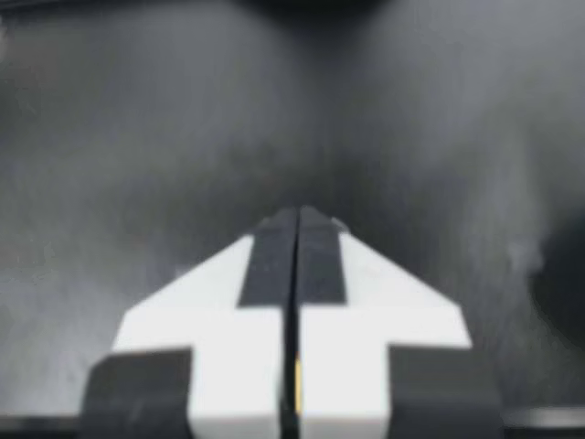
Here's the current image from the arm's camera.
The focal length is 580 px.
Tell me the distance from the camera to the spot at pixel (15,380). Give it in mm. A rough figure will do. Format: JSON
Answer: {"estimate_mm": 362}
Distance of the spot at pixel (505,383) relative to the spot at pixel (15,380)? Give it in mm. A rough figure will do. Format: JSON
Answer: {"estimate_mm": 295}
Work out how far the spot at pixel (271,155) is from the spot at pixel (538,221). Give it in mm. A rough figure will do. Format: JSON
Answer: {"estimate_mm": 191}
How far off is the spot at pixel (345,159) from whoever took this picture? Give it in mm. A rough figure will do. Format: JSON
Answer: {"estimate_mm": 424}
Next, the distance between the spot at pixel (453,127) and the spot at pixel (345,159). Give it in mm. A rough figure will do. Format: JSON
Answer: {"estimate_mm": 84}
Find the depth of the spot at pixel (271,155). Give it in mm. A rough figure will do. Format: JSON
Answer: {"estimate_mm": 434}
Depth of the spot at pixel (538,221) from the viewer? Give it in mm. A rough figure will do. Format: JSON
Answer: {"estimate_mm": 381}
